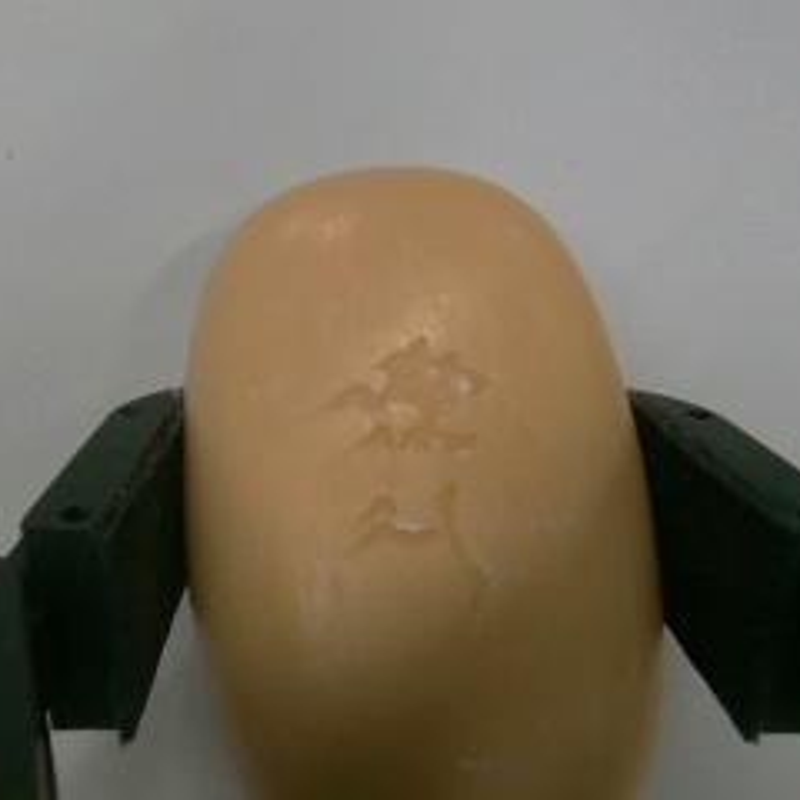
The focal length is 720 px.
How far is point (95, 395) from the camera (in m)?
0.118
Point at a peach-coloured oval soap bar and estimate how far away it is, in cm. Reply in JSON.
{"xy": [421, 541], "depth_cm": 7.3}
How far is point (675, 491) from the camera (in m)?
0.081
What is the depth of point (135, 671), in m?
0.073
